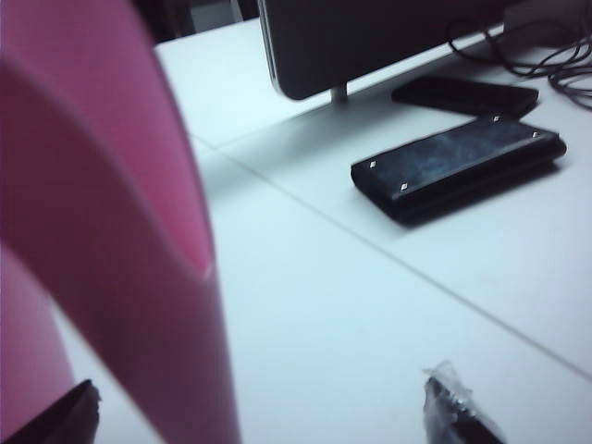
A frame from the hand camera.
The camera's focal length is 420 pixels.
- Measured from the camera, is the spot at column 466, row 314 farther than the spot at column 356, row 430? Return a boolean.
- true
- How far is the spot at column 381, row 330 from me, looking through this camera?
- roughly 251 millimetres
- Pick the nearer of the spot at column 527, row 419 and the spot at column 312, row 284.
- the spot at column 527, row 419
- Say the depth of the spot at column 476, row 352.
- roughly 229 millimetres
- Could you estimate how far the spot at column 399, row 226 is from the camera?
- roughly 332 millimetres
